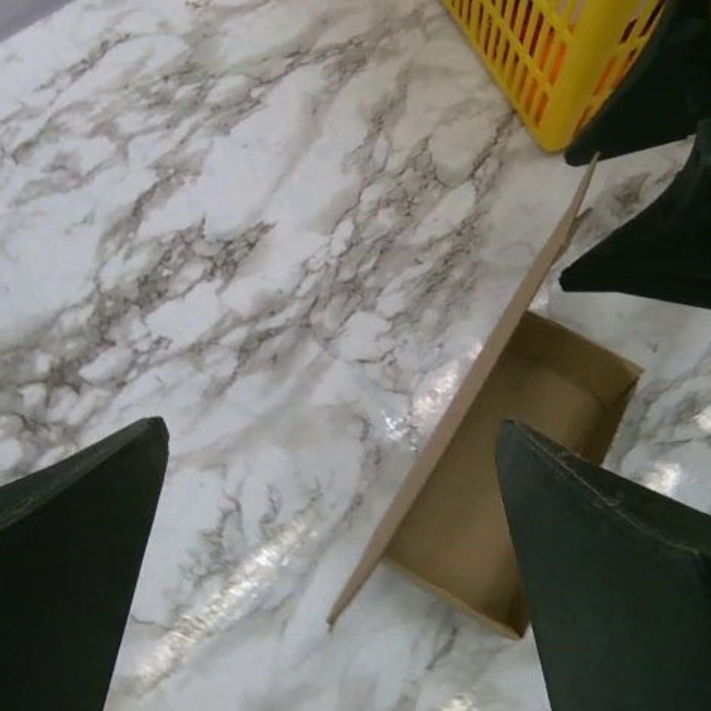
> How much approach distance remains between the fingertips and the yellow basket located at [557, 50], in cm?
33.3 cm
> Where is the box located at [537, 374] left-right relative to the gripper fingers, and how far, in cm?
13.8 cm right
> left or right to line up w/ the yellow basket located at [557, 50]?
Right
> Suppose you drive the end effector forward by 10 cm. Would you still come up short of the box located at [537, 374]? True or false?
True
